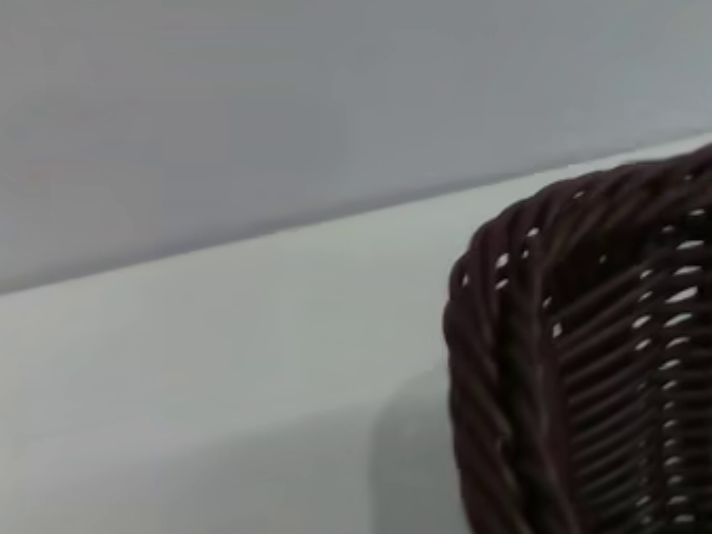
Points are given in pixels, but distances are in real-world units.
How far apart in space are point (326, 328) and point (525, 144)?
0.106 meters

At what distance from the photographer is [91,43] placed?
16.15 inches

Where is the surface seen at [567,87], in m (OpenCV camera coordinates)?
(0.076, -0.065, 0.479)

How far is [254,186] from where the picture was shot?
1.570 ft

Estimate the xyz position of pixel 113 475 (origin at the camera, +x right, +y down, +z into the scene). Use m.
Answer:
(-0.080, 0.069, 0.420)

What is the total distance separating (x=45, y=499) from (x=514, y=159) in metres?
0.218

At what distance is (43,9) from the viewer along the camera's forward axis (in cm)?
39.6

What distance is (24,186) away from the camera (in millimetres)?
451

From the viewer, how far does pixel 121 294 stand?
478 mm

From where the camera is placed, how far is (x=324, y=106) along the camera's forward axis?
1.497ft

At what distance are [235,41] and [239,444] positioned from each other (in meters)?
0.133

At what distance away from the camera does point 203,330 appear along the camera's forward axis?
463 mm

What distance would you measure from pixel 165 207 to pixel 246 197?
3.0 cm

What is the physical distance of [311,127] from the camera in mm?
462

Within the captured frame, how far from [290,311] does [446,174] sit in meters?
0.083

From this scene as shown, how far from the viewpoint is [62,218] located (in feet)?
1.532

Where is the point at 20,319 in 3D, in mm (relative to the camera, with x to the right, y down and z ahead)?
(-125, 20, 473)

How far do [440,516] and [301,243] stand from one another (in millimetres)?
132
